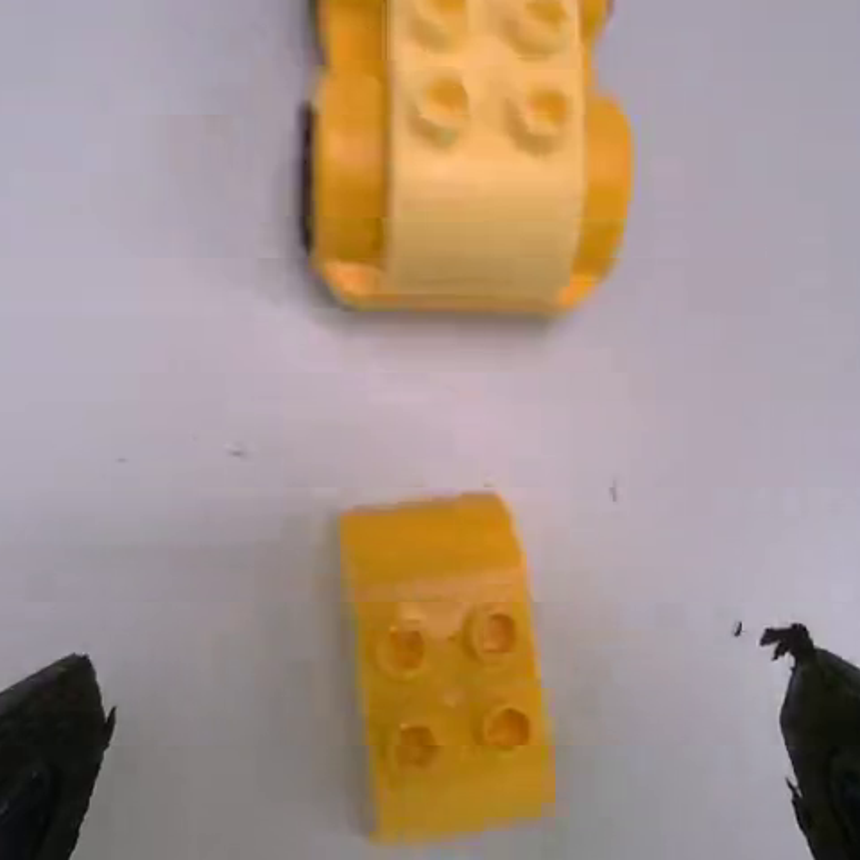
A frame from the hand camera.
finger alignment to the yellow curved block at 472,162: 0.2 in to the right, 2.5 in up
